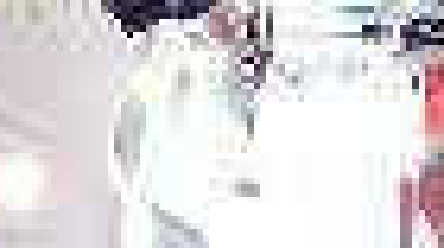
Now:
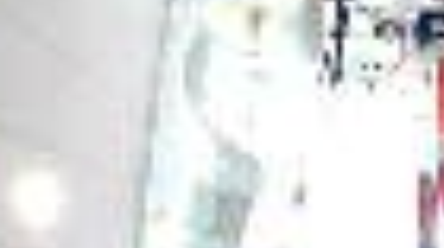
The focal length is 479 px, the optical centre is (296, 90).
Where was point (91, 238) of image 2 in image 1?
[72, 227]
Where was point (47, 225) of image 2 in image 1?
[26, 209]
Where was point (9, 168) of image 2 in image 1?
out of view
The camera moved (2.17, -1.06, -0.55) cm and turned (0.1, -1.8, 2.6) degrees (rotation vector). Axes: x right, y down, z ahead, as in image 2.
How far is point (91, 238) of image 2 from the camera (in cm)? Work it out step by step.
In image 1: (72, 227)
Lens distortion: too large to triangulate
Depth ≈ 270.9 cm
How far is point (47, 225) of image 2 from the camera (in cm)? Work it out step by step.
In image 1: (26, 209)
Lens distortion: too large to triangulate
Depth ≈ 233.4 cm
